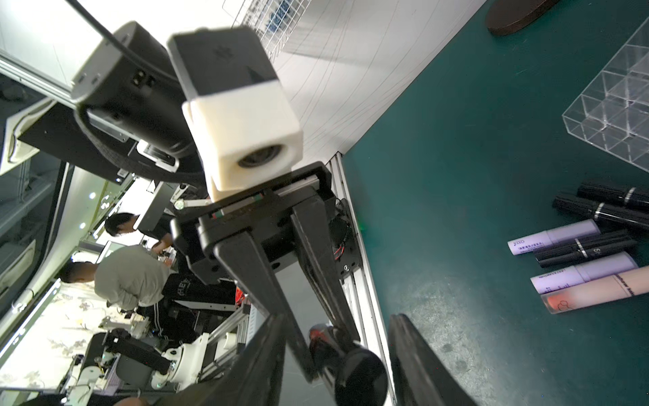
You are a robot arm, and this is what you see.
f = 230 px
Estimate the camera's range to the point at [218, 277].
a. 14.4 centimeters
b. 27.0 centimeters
a.
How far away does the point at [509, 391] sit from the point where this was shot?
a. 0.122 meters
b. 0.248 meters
b.
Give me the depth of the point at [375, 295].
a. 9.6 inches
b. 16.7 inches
b.
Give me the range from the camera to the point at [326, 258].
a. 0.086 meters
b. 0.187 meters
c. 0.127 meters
c.
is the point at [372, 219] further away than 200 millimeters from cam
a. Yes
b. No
a.
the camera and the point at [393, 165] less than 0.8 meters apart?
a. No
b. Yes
b.
